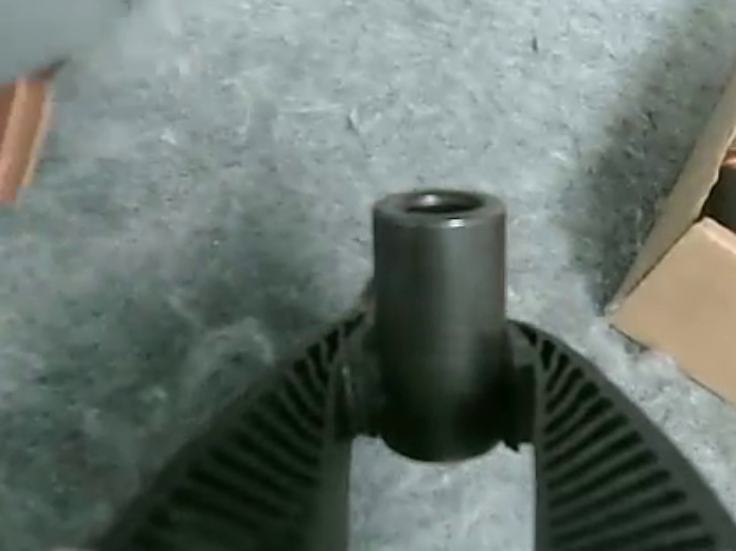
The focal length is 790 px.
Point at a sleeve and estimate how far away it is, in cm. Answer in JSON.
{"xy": [440, 293], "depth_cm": 11.0}
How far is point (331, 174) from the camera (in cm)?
21.5
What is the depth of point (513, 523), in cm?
17.5
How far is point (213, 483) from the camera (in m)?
0.086
